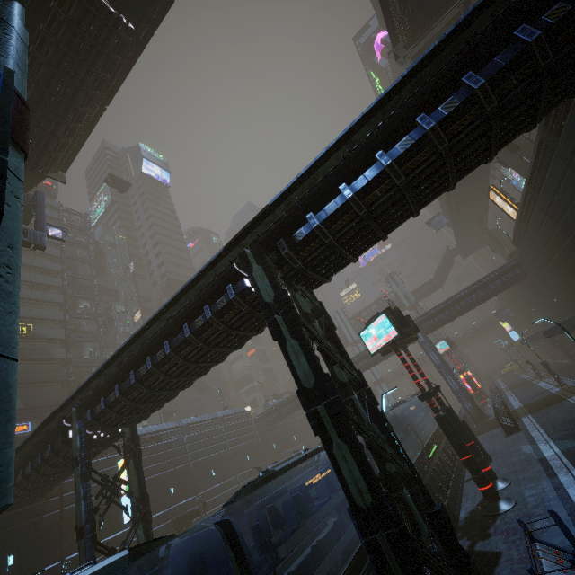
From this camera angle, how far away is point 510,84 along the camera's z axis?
7180 mm

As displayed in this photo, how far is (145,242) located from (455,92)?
72.2 meters

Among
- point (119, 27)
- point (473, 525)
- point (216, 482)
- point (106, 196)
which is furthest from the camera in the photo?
point (106, 196)

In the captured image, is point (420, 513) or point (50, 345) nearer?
point (420, 513)

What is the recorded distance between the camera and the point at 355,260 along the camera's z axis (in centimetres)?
1079

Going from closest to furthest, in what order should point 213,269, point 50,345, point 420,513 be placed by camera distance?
point 420,513
point 213,269
point 50,345

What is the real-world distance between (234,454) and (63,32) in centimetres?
4179

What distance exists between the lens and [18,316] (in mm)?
2193

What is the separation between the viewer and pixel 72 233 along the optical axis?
54.5 meters

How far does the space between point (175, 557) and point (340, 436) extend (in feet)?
16.6

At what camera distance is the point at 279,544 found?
7.75 m

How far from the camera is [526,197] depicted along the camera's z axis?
68.8 feet

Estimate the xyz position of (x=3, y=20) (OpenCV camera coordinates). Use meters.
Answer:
(-4.16, -3.91, 4.20)

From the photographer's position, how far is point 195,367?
1316 centimetres

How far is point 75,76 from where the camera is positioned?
1695 cm

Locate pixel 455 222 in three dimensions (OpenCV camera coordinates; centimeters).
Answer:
(2668, -1037, 4578)

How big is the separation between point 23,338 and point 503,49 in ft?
162

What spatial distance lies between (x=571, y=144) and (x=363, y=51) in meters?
84.1

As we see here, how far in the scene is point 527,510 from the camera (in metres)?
10.9

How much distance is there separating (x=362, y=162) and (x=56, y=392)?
1717 inches

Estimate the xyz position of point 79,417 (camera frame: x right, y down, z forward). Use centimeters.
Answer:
(-1091, 681, 1508)

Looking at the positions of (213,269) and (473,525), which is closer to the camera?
(213,269)

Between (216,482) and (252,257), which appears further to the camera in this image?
(216,482)
